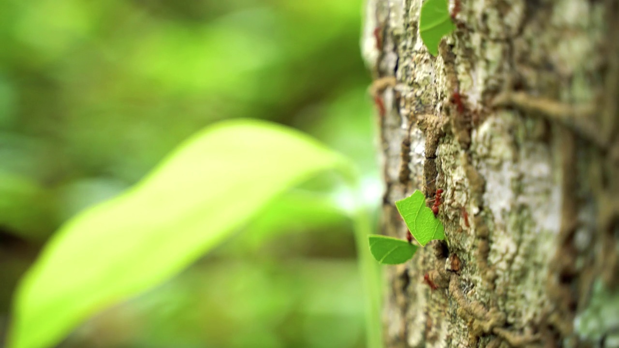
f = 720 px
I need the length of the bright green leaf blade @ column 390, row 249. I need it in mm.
approximately 14 mm
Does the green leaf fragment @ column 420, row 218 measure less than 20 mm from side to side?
yep
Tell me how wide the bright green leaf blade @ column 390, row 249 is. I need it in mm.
approximately 8 mm
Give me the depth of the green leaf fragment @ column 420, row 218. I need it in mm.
approximately 214 mm
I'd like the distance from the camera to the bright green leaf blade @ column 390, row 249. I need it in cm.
approximately 22.1 cm
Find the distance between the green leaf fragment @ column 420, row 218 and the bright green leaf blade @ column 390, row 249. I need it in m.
approximately 0.014 m
